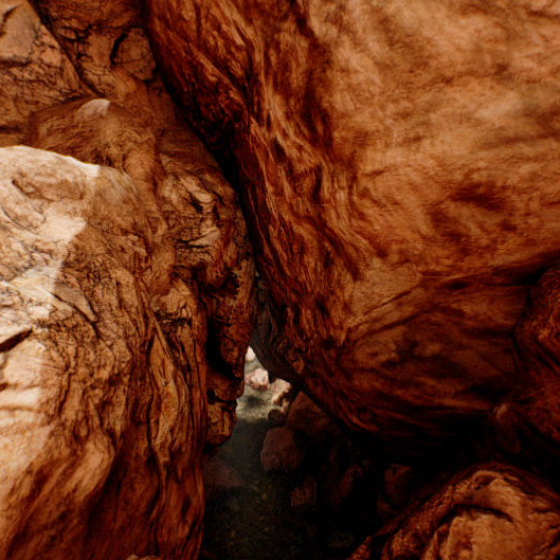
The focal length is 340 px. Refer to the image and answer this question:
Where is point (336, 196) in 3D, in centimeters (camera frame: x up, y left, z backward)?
(238, -158, -948)

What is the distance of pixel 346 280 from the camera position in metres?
10.6

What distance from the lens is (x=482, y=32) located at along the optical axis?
667cm

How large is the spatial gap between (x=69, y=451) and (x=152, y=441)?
2597 millimetres

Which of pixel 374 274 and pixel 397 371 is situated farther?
pixel 397 371

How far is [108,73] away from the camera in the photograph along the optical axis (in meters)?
13.8

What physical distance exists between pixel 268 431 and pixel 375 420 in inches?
724

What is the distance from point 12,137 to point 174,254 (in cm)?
702

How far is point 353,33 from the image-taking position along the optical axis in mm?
7405

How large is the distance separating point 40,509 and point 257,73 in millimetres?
11934

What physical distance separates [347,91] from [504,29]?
3245 millimetres

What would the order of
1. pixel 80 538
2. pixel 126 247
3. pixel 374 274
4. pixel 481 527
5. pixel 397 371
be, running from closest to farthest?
pixel 80 538 → pixel 481 527 → pixel 126 247 → pixel 374 274 → pixel 397 371

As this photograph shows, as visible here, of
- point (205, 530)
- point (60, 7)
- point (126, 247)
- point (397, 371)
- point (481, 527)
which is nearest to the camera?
point (481, 527)

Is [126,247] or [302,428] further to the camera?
[302,428]

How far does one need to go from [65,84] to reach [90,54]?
189 cm

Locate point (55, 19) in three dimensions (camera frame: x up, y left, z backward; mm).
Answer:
(9925, 8542, -12249)

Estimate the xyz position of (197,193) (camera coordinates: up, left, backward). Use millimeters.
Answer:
(3496, 3303, -13315)

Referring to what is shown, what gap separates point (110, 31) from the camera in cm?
1420

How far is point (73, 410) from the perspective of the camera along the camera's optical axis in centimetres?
533

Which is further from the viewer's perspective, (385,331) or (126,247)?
(385,331)

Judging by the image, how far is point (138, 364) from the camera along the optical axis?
7.26 metres

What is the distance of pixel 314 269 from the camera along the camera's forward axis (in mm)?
11678

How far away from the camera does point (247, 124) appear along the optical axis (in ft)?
40.9
